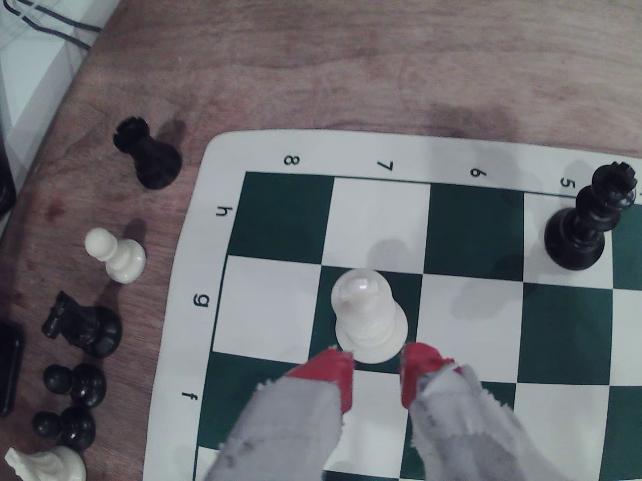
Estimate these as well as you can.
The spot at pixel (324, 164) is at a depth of 8.6 in.
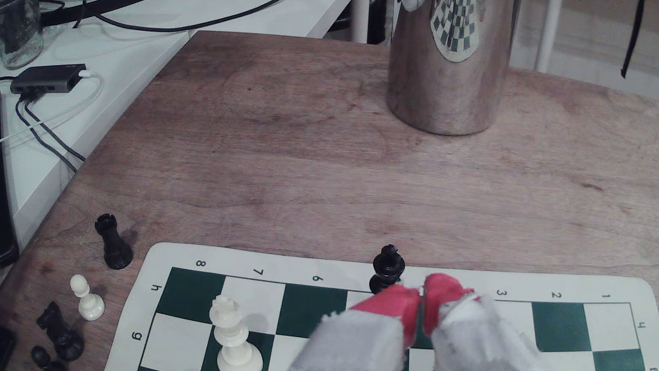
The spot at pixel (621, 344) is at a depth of 10.6 in.
